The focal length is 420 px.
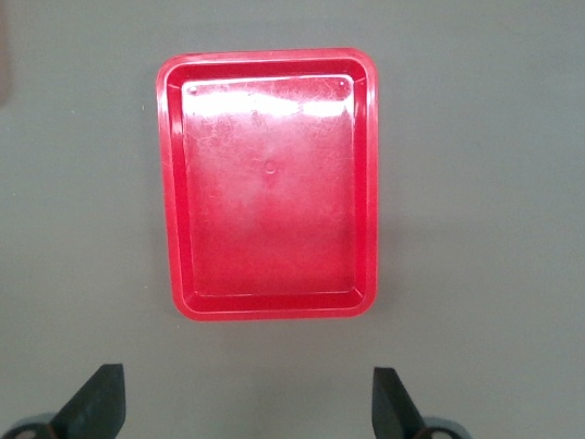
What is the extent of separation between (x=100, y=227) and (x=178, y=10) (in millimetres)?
295

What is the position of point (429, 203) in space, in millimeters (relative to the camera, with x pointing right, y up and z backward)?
(180, 21, -557)

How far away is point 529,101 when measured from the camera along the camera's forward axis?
0.539m

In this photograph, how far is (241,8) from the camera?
515 millimetres

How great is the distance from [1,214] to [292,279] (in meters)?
0.400

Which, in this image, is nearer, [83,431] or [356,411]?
[83,431]

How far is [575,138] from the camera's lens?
54.8 centimetres

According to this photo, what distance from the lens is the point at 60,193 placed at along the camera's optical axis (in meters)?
0.547

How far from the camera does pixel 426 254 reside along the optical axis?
1.864ft

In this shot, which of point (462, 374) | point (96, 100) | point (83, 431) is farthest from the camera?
point (462, 374)

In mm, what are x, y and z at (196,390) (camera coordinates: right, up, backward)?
(-137, -244, -595)

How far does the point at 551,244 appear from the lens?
569 millimetres

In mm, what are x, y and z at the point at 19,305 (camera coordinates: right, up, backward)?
(-380, -120, -570)

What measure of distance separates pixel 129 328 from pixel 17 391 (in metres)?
0.195

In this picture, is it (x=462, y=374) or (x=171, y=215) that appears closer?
(x=171, y=215)

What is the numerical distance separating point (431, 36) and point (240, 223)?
0.336 m

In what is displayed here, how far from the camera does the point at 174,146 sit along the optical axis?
0.518 meters

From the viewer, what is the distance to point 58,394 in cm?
59.2

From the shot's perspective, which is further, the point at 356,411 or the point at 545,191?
the point at 356,411

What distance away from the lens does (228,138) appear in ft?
1.763

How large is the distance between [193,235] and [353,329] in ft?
0.831

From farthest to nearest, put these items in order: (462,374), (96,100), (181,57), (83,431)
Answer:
(462,374)
(96,100)
(181,57)
(83,431)

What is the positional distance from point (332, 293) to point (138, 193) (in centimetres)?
29.0
